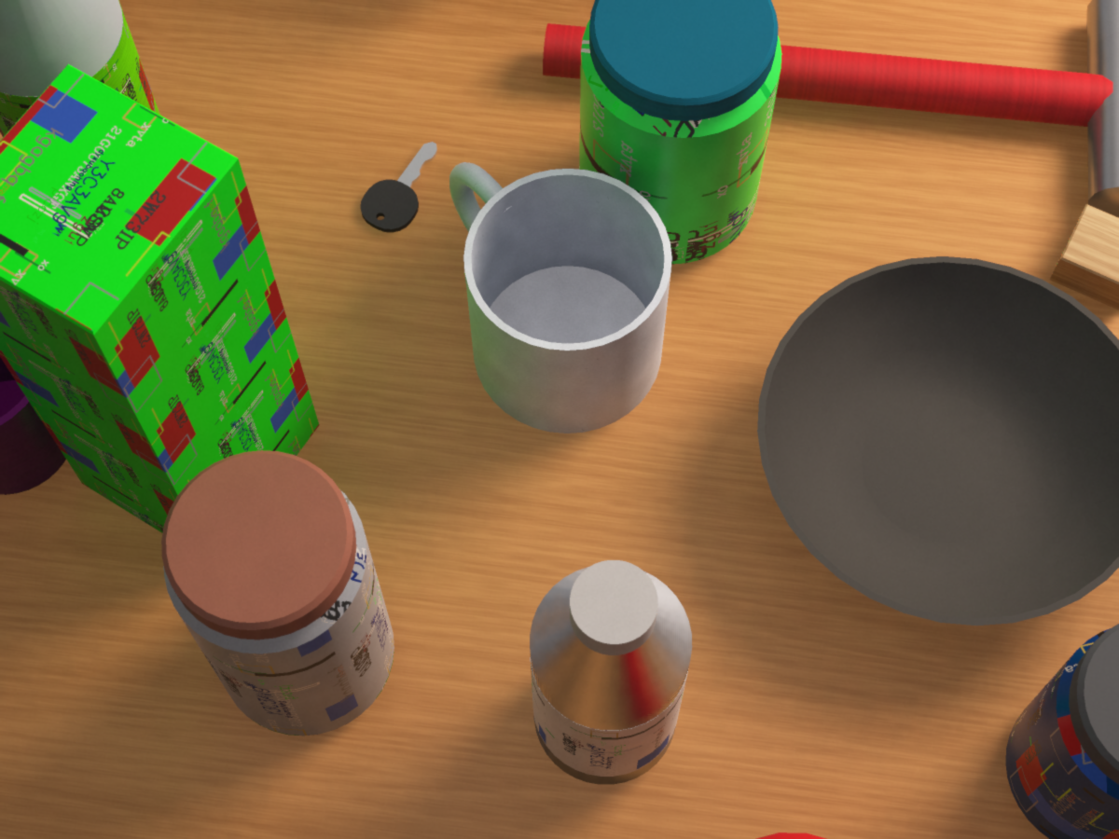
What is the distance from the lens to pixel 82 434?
701 mm

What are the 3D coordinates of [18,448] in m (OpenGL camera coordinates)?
(-0.221, -0.012, -0.735)

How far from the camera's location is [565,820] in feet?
2.374

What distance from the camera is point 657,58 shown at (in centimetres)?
71.9

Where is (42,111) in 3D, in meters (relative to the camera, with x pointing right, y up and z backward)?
(-0.174, 0.104, -0.604)

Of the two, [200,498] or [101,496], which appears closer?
[200,498]

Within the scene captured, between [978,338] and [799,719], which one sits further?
[978,338]

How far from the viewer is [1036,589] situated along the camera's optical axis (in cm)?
73.9

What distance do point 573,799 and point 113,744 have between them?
0.624ft

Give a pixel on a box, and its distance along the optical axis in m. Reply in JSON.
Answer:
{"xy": [140, 297], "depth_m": 0.585}

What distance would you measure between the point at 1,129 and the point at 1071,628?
1.635 ft

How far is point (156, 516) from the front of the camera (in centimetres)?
75.2

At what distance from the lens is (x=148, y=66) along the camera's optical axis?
34.44 inches

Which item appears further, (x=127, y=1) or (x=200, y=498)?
(x=127, y=1)

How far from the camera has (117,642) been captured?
755 mm

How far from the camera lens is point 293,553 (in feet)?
2.041

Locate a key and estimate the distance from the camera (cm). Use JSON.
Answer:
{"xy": [396, 196], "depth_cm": 84.0}

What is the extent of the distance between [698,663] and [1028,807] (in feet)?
0.469

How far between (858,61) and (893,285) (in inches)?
4.90
